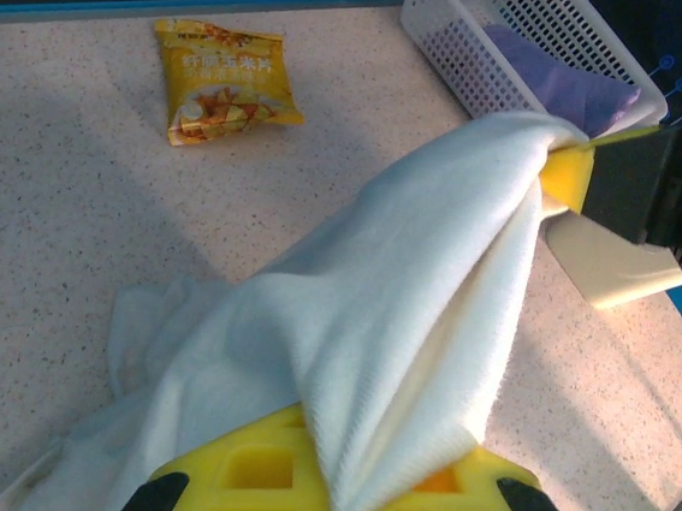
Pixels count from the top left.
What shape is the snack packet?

Roughly rectangular

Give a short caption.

Robot grippers handling a pale cloth

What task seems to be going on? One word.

Folding

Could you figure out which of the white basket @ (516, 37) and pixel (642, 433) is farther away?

The white basket @ (516, 37)

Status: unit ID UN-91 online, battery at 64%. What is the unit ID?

The unit ID is UN-91.

